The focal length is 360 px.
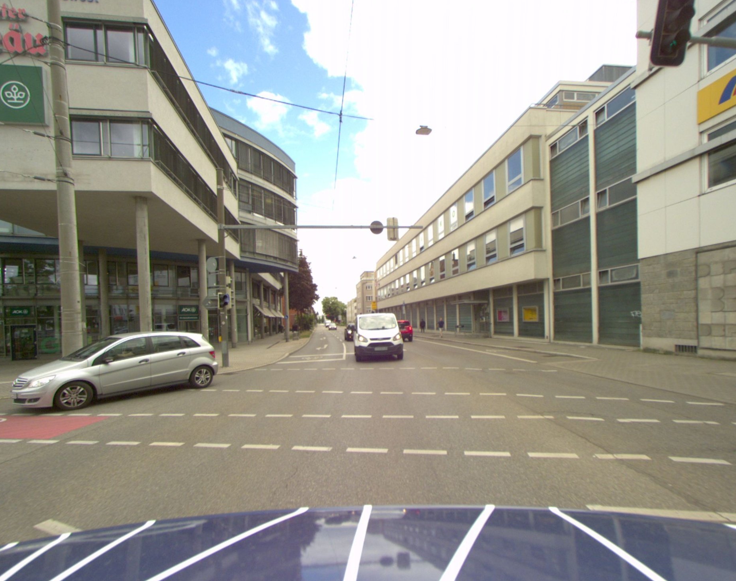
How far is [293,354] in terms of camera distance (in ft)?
67.0

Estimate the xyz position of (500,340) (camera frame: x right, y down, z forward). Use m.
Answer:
(8.93, 3.45, 24.16)

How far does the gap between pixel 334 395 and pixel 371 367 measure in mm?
5092

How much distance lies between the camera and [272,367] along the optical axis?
15.0 metres

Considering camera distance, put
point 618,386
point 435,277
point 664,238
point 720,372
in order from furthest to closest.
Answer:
1. point 435,277
2. point 664,238
3. point 720,372
4. point 618,386

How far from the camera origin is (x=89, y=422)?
685cm

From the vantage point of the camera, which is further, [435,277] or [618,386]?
[435,277]

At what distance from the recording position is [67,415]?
730 centimetres

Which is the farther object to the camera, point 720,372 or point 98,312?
point 98,312

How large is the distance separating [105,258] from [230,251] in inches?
298

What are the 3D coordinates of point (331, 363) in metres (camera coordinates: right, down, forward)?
(-1.60, 3.20, 15.51)

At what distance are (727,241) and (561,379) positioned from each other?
652 centimetres

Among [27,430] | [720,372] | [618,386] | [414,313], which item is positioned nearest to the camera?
[27,430]

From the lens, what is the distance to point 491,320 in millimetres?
27184

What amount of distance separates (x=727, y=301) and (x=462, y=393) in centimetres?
905

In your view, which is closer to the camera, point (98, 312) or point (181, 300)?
point (98, 312)

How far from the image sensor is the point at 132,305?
1034 inches

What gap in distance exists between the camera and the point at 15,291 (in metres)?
27.9

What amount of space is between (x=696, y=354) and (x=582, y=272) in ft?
23.2

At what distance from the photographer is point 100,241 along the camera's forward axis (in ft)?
70.4

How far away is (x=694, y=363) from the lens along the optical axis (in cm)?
1123

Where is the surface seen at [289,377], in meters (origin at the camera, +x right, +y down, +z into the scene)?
(-2.61, 2.91, 11.79)

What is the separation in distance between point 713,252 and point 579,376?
5.92m
